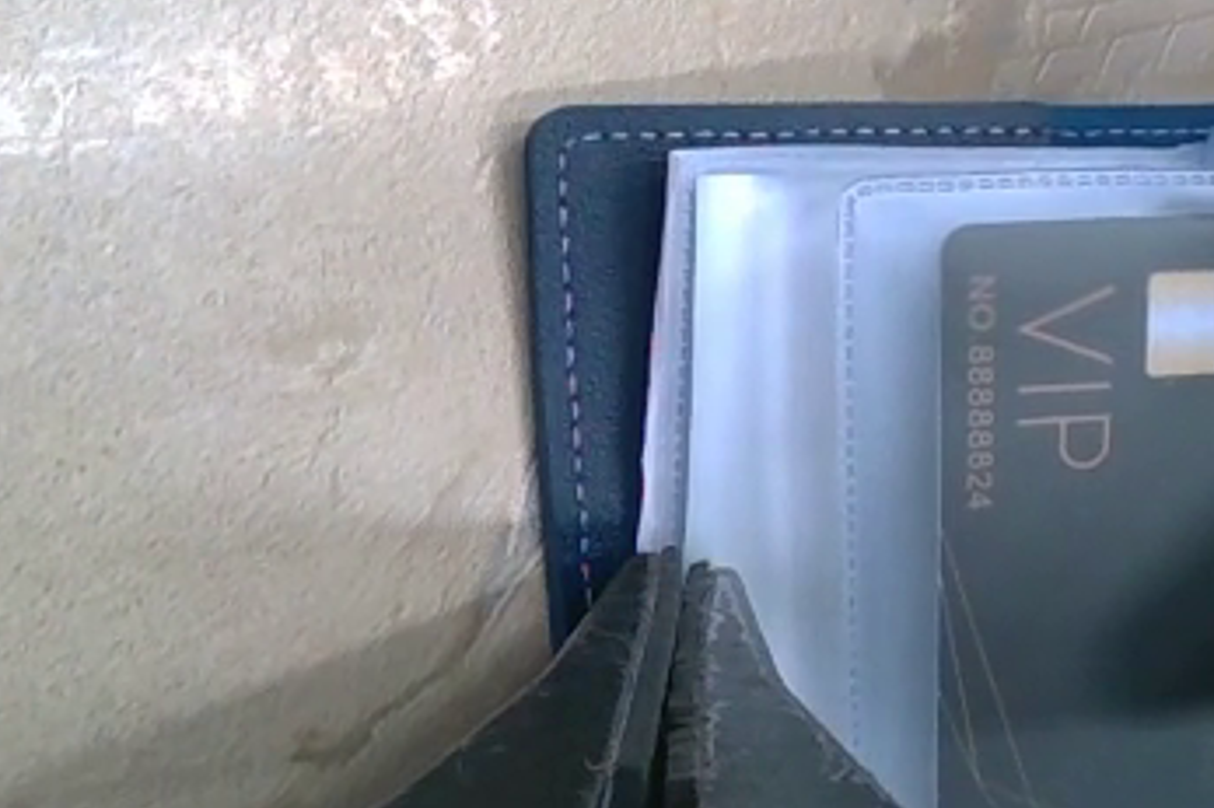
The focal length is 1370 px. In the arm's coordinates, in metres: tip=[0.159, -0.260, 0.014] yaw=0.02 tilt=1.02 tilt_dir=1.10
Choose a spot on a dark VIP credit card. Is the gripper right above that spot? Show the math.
Dark VIP credit card: pixel (1145, 484)
Spot straight below the gripper: (642, 589)
Error right in the image ≈ 0.038 m
Error up in the image ≈ 0.012 m
Image right, in the arm's axes = (cos(yaw), sin(yaw)) = (cos(0.02), sin(0.02)) = (1.000, 0.020)
Image up, in the arm's axes = (-sin(yaw), cos(yaw)) = (-0.020, 1.000)
Move = error right * image right + error up * image up = 0.038 * (1.000, 0.020) + 0.012 * (-0.020, 1.000) = (0.038, 0.013) m
Target = tip + move = (0.159, -0.260) + (0.038, 0.013) = (0.197, -0.247) m
Distance to move = sqrt(0.038^2 + 0.013^2) = 0.040 m
Lined up (within 0.02 m)? 0.040 >= 0.02, so no
